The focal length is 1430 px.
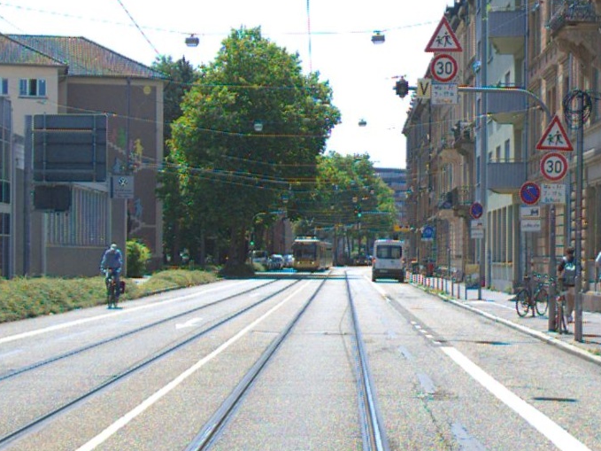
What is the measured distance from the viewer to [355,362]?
20548 mm

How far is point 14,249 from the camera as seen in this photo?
5749 centimetres

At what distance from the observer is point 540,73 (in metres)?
50.7

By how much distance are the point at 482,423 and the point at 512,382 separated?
196 inches

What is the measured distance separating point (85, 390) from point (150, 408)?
2.09 metres

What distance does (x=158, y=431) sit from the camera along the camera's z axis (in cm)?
1232

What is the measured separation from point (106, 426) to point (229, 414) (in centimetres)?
173

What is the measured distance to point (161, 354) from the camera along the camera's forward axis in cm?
2163

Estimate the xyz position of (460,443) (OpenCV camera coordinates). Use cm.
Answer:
(131, 170, 1160)

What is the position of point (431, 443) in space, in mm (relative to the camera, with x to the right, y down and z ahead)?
(1072, 1702, 11643)

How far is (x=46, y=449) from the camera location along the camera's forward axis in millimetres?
11109

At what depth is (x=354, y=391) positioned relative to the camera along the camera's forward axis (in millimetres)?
16269

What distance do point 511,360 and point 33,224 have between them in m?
42.7

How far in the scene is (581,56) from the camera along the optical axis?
133 ft

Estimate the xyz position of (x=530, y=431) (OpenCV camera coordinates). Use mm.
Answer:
(2033, 1737, 12473)

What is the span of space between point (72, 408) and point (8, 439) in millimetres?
2308

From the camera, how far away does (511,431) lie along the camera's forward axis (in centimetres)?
1247

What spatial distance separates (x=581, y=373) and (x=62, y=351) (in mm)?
8050
